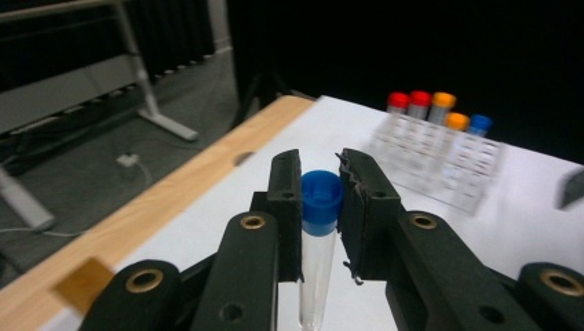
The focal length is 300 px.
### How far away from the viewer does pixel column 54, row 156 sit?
Roughly 1519 millimetres

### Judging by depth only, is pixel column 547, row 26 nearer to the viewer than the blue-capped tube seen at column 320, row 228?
No

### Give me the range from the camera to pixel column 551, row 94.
Roughly 779 millimetres

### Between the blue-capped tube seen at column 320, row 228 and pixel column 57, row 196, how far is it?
Roughly 1595 millimetres

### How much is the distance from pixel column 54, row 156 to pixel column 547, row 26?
Roughly 2030 millimetres

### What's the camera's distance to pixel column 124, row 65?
Roughly 1559 millimetres

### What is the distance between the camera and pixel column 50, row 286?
Roughly 337 millimetres

